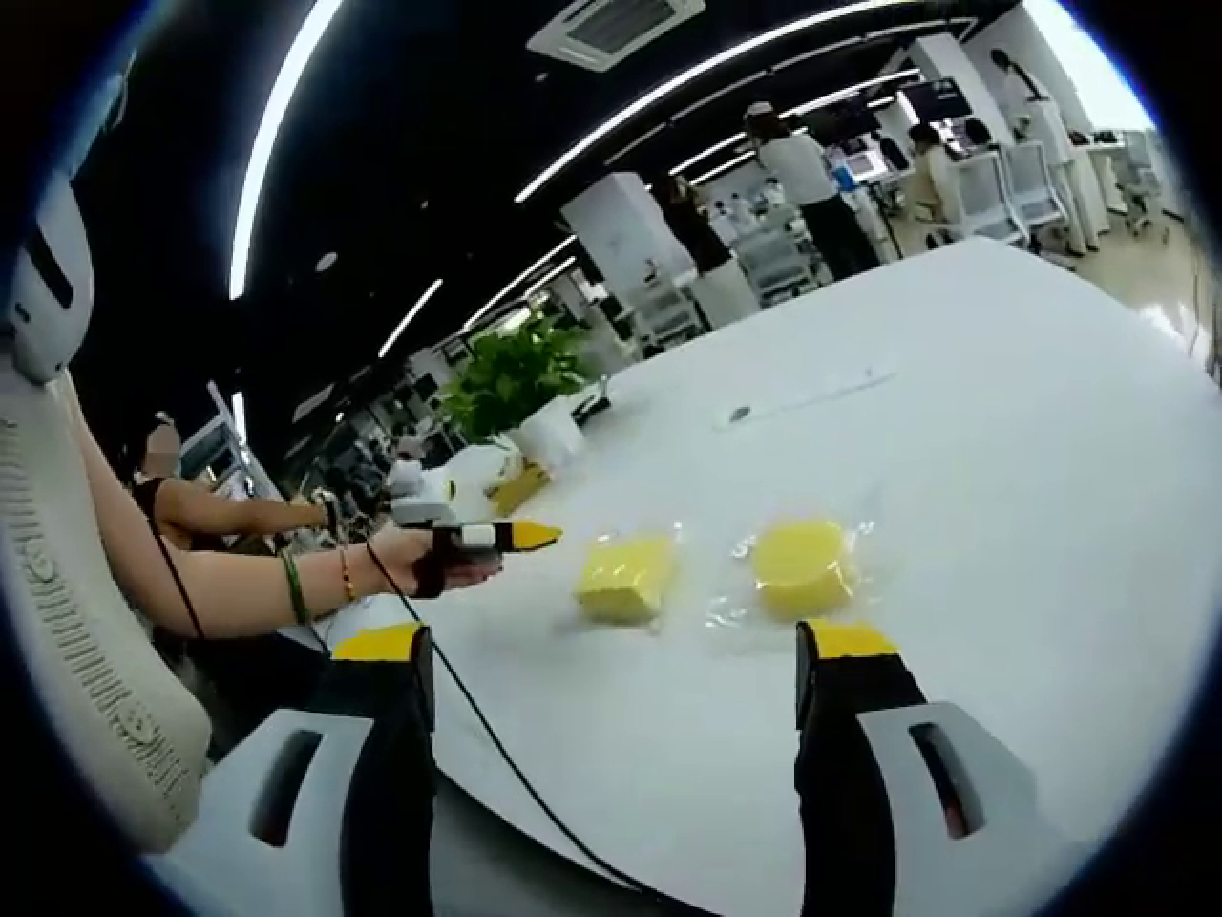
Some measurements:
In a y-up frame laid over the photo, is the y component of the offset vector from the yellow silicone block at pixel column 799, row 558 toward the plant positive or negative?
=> positive
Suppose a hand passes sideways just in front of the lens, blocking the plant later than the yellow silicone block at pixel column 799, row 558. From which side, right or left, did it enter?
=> right
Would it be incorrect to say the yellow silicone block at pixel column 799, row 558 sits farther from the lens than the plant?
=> yes
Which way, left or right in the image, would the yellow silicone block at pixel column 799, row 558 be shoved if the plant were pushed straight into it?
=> right
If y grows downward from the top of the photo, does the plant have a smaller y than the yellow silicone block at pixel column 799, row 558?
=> yes
